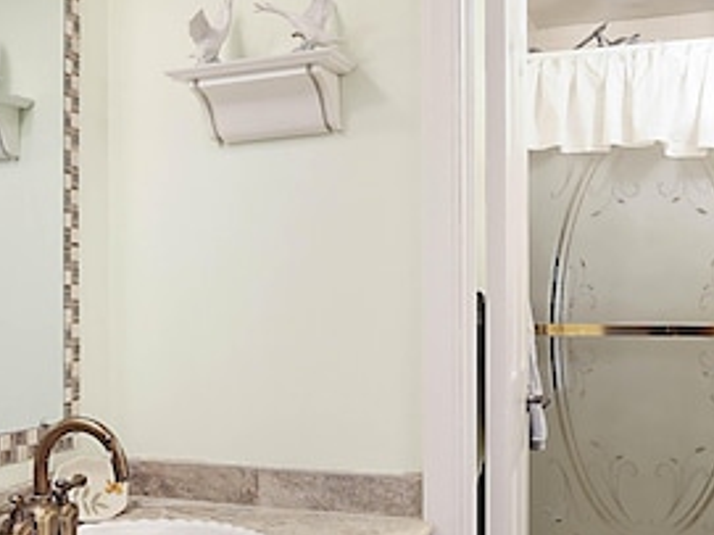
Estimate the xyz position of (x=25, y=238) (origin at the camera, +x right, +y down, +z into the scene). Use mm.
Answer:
(-600, -51, 1590)

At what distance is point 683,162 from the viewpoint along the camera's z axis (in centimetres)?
303

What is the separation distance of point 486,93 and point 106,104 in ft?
2.53

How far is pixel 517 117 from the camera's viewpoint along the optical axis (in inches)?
78.9

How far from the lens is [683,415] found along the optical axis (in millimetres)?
3018

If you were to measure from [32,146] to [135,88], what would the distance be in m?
0.28

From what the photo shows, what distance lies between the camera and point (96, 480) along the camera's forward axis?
1.65 m

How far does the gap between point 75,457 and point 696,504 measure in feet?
7.15

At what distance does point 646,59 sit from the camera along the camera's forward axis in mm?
2948

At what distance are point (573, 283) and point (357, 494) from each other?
172 cm

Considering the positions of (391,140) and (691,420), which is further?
(691,420)

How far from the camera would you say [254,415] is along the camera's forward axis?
5.65 feet

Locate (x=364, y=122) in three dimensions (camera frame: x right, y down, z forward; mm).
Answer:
(14, -270, 1673)

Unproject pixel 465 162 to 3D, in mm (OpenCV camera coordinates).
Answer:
(193, -188, 1609)

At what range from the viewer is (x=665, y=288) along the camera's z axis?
120 inches

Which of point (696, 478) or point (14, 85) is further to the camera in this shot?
point (696, 478)

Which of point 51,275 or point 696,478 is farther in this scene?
point 696,478

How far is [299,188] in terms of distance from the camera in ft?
5.59

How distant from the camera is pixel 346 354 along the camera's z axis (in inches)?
65.7

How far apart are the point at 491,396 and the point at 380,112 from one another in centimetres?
60

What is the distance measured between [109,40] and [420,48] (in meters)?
0.66
